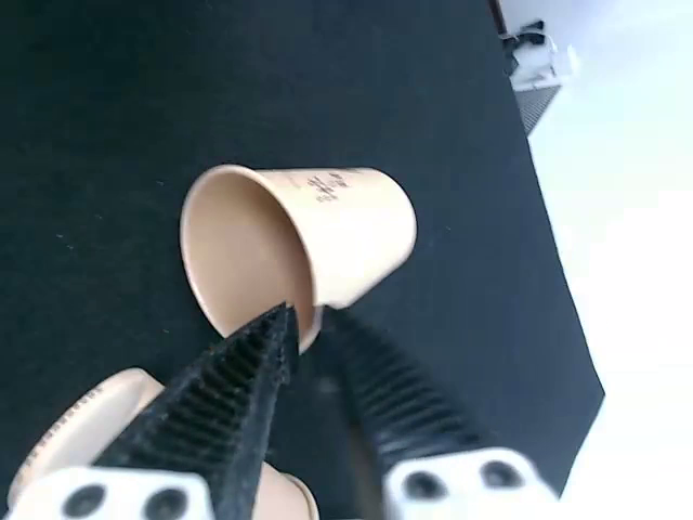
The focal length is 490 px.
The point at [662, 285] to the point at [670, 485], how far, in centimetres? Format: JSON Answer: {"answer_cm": 27.7}
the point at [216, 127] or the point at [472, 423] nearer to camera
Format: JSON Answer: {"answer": "point at [472, 423]"}
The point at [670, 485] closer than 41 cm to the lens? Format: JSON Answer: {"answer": false}
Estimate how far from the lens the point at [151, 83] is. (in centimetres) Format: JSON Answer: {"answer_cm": 19.3}
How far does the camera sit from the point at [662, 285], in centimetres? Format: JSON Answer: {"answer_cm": 73.0}
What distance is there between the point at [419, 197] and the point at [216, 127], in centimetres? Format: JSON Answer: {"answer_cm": 13.6}
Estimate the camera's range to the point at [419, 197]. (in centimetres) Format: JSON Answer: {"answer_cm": 30.0}
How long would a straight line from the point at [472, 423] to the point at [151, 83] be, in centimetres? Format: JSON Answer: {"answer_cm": 17.1}
